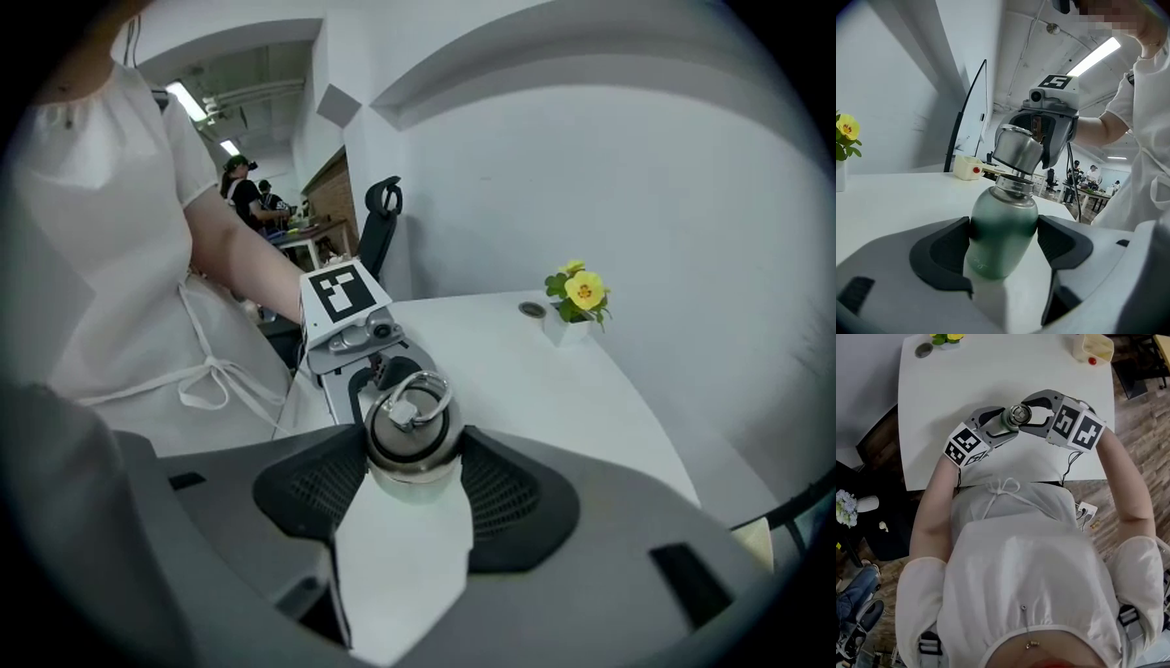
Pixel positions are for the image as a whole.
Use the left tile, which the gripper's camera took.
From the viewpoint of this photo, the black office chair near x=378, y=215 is 76 centimeters away.
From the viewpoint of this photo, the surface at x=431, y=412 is 9 centimeters away.
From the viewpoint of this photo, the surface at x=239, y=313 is 24 centimeters away.
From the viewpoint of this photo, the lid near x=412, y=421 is 9 centimeters away.
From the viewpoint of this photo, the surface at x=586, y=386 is 27 centimeters away.
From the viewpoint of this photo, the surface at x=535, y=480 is 4 centimeters away.
